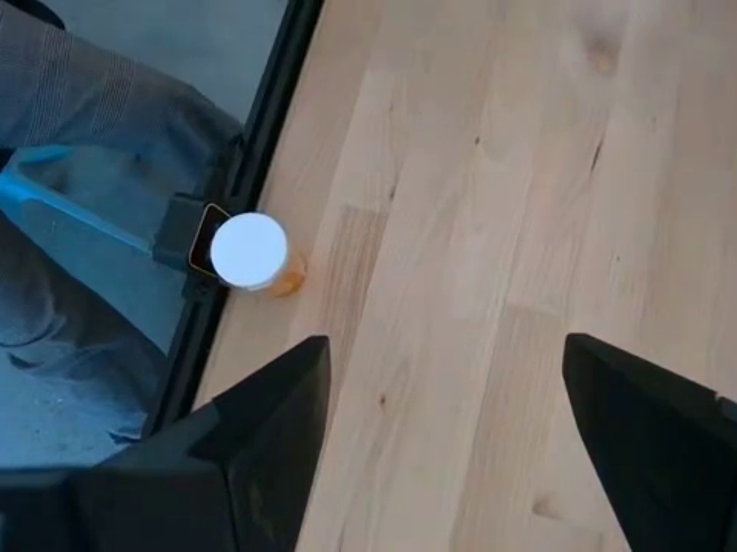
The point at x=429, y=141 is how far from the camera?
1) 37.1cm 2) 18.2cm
1
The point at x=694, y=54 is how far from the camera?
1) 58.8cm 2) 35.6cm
2
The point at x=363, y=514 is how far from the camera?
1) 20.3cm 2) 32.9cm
2
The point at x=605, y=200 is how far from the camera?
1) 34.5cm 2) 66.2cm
1
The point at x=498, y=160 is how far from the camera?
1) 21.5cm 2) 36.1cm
2
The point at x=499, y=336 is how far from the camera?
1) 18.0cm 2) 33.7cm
2
